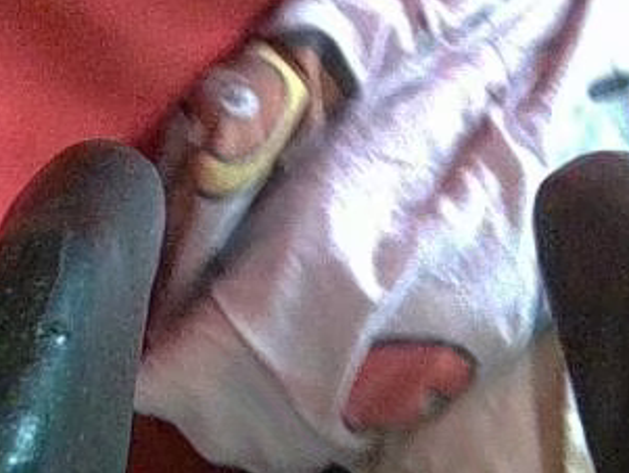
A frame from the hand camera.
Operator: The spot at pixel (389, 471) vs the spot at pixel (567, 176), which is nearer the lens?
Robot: the spot at pixel (567, 176)
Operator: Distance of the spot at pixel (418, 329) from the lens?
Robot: 345 millimeters
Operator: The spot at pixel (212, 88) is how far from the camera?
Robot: 306 millimeters
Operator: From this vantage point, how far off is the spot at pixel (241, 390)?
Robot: 340 millimeters
